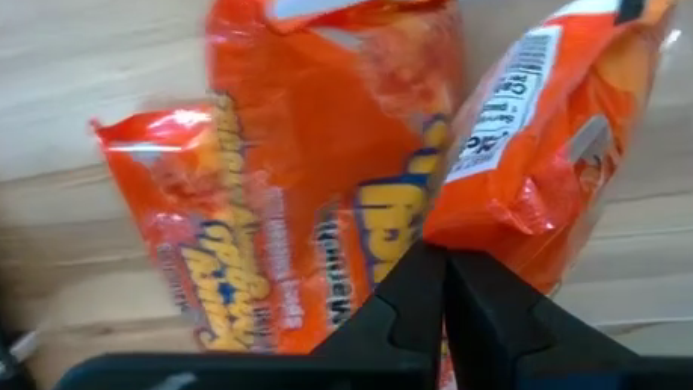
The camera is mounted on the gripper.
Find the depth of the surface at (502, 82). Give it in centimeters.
11.0 cm, roughly.

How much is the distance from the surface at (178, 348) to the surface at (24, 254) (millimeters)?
They're about 107 mm apart.

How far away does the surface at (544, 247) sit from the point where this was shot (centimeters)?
Roughly 9.7 cm from the viewpoint.

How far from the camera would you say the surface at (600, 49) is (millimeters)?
Its depth is about 104 mm.

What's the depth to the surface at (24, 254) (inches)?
12.5 in from the camera.

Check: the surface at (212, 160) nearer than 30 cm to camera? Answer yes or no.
yes

